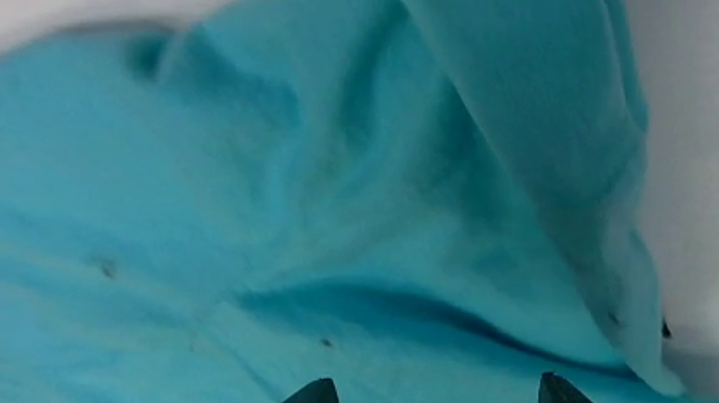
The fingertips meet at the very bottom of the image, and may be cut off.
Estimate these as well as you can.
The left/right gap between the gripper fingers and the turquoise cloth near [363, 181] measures 2 cm left.
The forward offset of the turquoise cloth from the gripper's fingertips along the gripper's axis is 5 cm.
